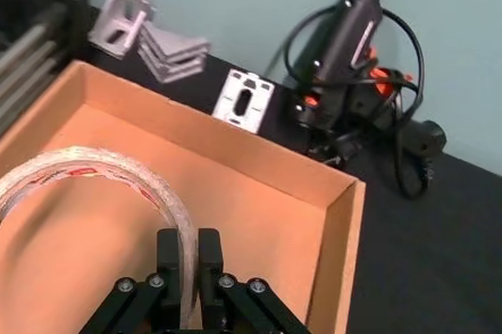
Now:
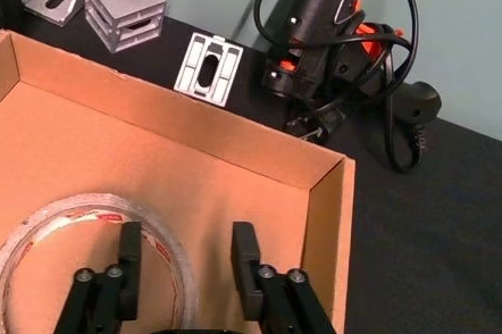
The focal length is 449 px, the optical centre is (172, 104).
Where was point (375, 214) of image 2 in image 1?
[384, 233]
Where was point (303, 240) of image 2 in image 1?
[319, 250]
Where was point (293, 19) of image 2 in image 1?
[317, 62]
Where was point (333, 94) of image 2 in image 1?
[350, 127]
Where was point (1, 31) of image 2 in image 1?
[74, 61]
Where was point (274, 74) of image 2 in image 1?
[299, 107]
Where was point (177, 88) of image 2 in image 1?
[216, 115]
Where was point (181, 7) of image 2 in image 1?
[220, 46]
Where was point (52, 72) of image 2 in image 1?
[113, 97]
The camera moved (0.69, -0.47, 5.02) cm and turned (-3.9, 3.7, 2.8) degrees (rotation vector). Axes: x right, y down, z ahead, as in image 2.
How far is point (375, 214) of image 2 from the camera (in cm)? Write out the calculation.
Same point in image 1: (384, 233)
Lens distortion: small
Corrected for the turn = (384, 233) rotated by (3.9, -3.7, -2.8) degrees = (352, 188)
Shift in y = 188 − 214 = -26 px
Pixels from centre = 188 − 104 = 84 px
Depth = (focal length × move down − pixels from centre × move ahead) ÷ shift = (449 × (-0.47) − 84 × 5.02) ÷ (-26) = (-211.03 − 421.68) ÷ (-26) = -632.71 ÷ (-26) = 24.3 cm
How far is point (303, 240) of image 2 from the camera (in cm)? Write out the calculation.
Same point in image 1: (319, 250)
Lens distortion: small
Corrected for the turn = (319, 250) rotated by (3.9, -3.7, -2.8) degrees = (291, 208)
Shift in y = 208 − 240 = -32 px
Pixels from centre = 208 − 104 = 104 px
Depth = (focal length × move down − pixels from centre × move ahead) ÷ shift = (449 × (-0.47) − 104 × 5.02) ÷ (-32) = (-211.03 − 522.08) ÷ (-32) = -733.11 ÷ (-32) = 22.9 cm
